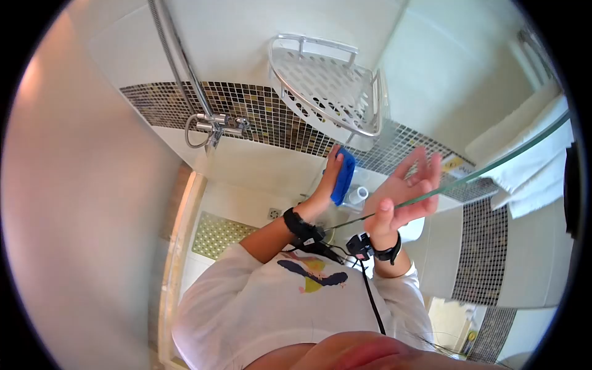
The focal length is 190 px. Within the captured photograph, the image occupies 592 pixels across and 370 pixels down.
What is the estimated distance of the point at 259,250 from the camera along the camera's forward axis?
1.233ft

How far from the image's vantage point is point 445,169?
1.783 feet

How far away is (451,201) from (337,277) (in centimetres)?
88.9

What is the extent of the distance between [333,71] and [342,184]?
0.721 ft

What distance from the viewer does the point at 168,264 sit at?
1.108 m

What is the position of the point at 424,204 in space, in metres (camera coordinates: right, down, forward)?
(0.142, 0.014, 0.165)

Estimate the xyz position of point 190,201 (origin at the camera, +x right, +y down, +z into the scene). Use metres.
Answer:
(-0.769, 0.070, 1.299)

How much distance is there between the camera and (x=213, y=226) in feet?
4.455

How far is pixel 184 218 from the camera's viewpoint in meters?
1.257

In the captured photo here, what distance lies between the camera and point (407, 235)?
83.9 cm

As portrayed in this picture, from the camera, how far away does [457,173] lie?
0.523 m

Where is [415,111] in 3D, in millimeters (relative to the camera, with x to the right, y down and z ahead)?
(346, -223, 409)

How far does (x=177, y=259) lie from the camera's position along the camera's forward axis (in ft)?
3.794

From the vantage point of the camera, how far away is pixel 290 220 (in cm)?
38.7
